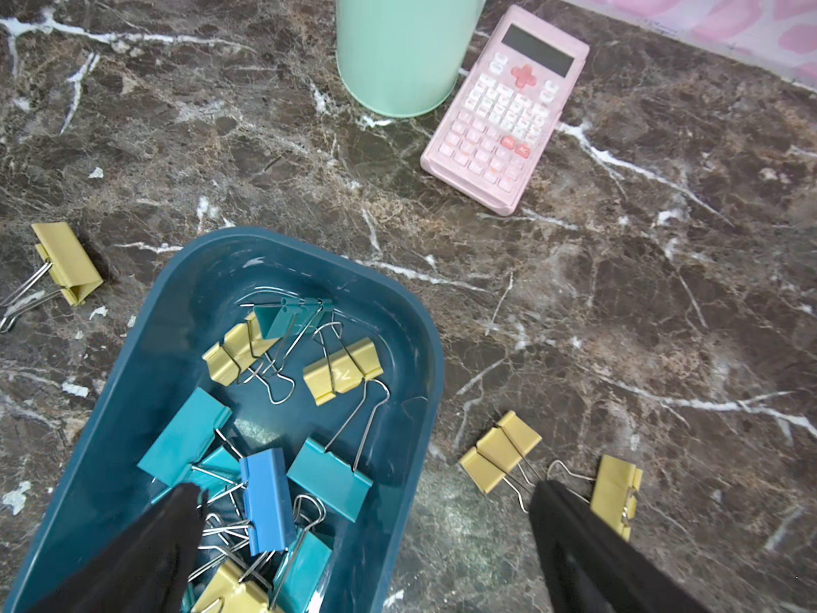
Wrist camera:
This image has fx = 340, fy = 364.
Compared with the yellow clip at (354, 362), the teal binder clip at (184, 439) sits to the left in the photo.
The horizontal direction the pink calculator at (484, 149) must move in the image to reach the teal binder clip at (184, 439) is left.
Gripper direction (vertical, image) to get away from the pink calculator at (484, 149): down.
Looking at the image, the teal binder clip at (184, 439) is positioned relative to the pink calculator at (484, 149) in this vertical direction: down.
